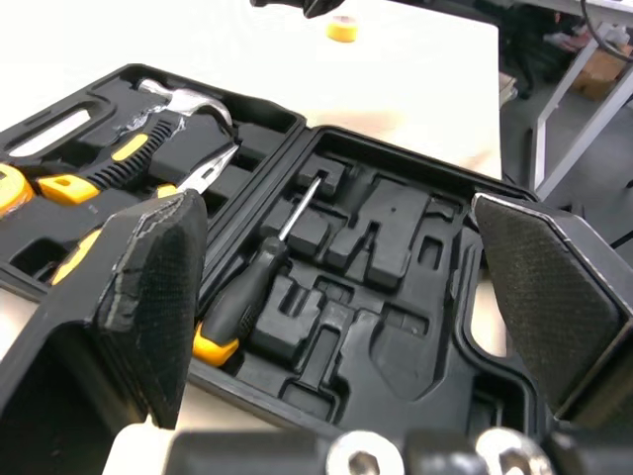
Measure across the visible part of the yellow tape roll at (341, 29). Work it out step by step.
True size: about 4.6 cm
Endpoints: (326, 29), (358, 29)
Size in pixels = 358 - 326 = 32 px
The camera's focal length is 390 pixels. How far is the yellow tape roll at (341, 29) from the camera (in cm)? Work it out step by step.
Distance from the camera = focal length * true size / size in pixels = 390 * 4.6 / 32 = 56.1 cm
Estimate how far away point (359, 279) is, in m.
0.246
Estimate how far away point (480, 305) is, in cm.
24.6
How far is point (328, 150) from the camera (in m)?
0.334
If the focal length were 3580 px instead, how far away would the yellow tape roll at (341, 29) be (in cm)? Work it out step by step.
Distance from the camera = focal length * true size / size in pixels = 3580 * 4.6 / 32 = 514.6 cm
